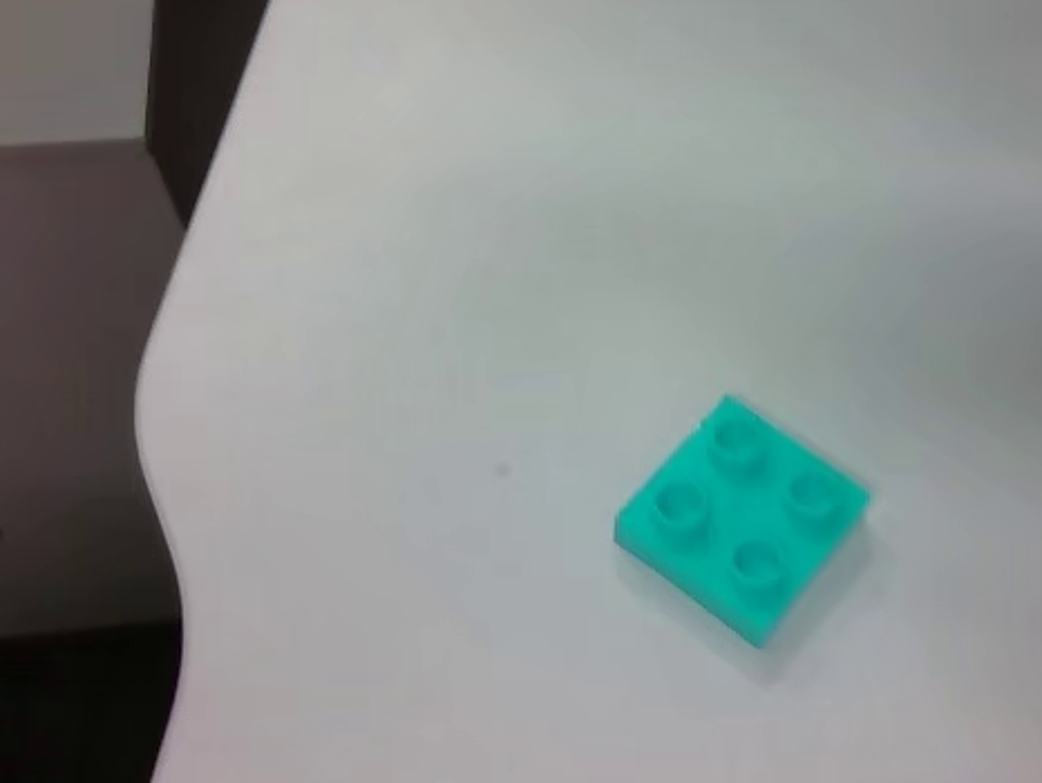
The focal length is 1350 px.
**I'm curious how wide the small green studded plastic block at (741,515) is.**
About 30 millimeters.

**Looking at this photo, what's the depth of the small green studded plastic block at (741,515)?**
It's roughly 221 millimeters from the lens.

